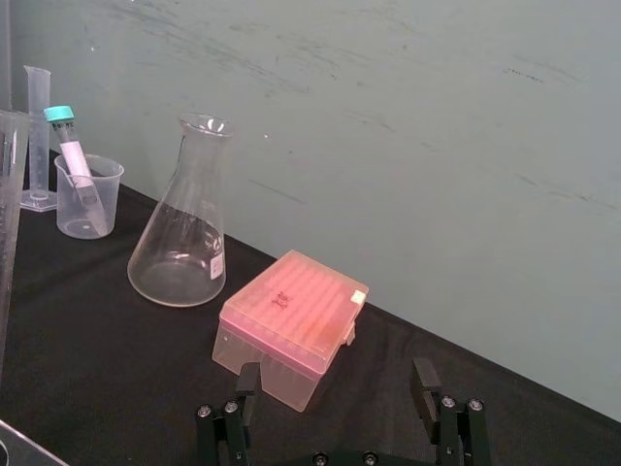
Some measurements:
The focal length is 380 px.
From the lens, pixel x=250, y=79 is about 66.1 cm away.
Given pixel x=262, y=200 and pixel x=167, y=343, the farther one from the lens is pixel x=262, y=200.
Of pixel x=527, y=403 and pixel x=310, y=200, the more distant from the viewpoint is pixel x=310, y=200.
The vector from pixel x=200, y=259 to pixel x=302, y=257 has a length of 9.2 cm.
